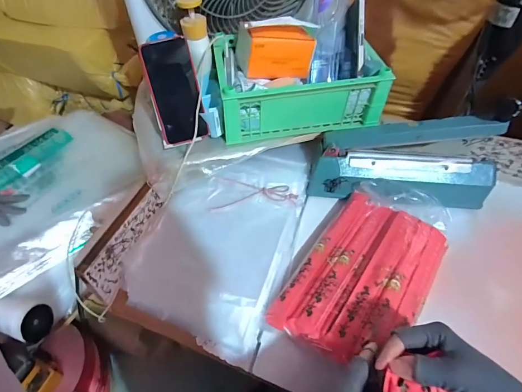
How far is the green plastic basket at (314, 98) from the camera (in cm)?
59.4
